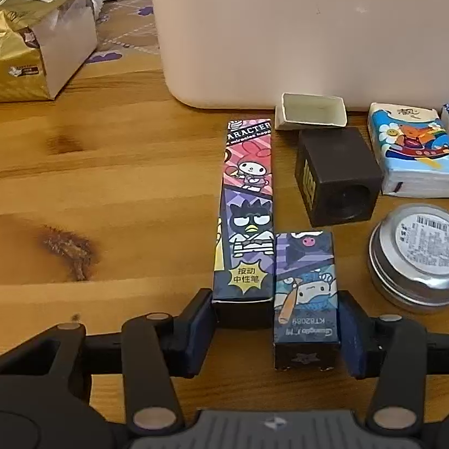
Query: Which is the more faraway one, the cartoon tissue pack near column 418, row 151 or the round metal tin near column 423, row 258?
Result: cartoon tissue pack
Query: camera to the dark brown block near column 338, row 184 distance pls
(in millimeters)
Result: 184
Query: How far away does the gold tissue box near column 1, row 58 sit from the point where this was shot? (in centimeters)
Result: 23.8
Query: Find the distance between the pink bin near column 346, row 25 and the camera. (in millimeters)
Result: 209
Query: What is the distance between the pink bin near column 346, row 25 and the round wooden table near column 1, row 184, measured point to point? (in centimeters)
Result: 22.6
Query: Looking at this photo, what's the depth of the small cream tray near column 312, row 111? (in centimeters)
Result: 20.2
